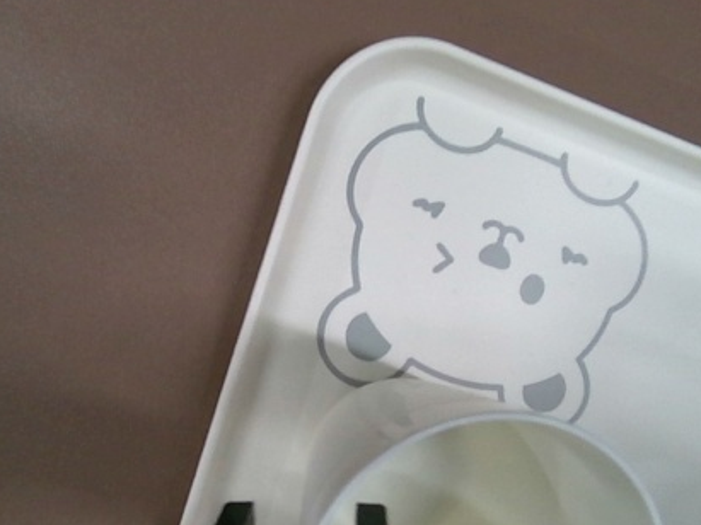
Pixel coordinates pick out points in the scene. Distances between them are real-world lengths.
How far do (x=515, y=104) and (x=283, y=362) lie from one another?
0.107 meters

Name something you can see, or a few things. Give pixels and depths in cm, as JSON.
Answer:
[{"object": "cup", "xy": [510, 498], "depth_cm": 19.0}, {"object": "bear drawing", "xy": [493, 266], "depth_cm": 21.0}]

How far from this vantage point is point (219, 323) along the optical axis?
19.9 centimetres

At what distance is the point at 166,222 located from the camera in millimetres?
196

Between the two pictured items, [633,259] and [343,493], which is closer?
[343,493]

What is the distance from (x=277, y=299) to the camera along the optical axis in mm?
198

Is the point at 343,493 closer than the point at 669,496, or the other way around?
the point at 343,493

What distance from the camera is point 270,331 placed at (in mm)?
198

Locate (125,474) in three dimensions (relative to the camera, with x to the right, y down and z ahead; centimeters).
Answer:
(-6.8, 6.4, 19.4)

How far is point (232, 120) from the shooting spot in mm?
199

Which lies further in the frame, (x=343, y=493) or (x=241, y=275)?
(x=241, y=275)

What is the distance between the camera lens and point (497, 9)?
0.695 feet

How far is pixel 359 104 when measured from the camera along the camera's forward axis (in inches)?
7.90

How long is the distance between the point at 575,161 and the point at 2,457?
19.7 cm

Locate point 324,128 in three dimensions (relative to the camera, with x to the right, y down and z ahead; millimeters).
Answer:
(-8, -39, 197)

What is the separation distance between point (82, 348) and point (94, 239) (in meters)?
0.032

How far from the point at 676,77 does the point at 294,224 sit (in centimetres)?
13.6

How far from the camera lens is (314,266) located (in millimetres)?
200
